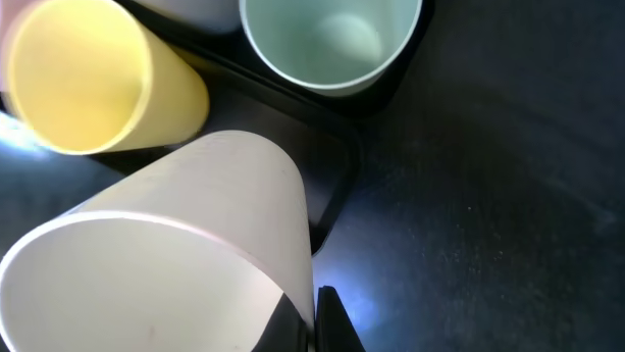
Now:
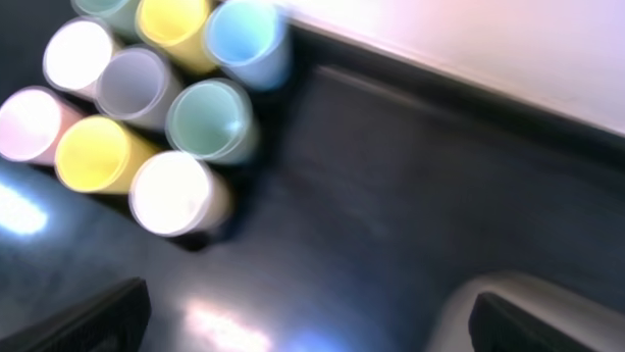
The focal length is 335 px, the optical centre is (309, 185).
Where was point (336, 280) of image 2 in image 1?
[525, 296]
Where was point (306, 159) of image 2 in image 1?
[482, 82]
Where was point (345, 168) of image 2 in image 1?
[558, 102]
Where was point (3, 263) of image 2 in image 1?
out of view
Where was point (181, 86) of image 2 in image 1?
out of view
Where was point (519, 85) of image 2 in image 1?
out of view
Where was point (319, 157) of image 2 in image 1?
[509, 79]
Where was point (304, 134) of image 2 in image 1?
[480, 31]
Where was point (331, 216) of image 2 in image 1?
[525, 190]
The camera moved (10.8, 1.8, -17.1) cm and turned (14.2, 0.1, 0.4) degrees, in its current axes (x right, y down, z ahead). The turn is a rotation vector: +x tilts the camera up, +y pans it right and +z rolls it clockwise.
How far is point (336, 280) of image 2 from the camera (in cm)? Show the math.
Match in image 1: (525, 296)
Lens distortion: small
Corrected for the turn = (525, 296) rotated by (-14.2, -0.1, -0.4) degrees = (552, 397)
Shift in x = 552 - 336 = 216 px
Pixels from centre = 552 - 309 = 243 px
Depth = (focal length × move right - pixels from centre × move ahead) / shift = (335 × 10.8 - 243 × (-17.1)) / 216 = (3618 - (-4155.3)) / 216 = 7773.3 / 216 = 36.0 cm
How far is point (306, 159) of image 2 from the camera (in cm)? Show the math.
Match in image 1: (482, 82)
Lens distortion: small
Corrected for the turn = (482, 82) rotated by (-14.2, -0.1, -0.4) degrees = (473, 167)
Shift in x = 473 - 306 = 167 px
Pixels from centre = 473 - 309 = 164 px
Depth = (focal length × move right - pixels from centre × move ahead) / shift = (335 × 10.8 - 164 × (-17.1)) / 167 = (3618 - (-2804.4)) / 167 = 6422.4 / 167 = 38.5 cm
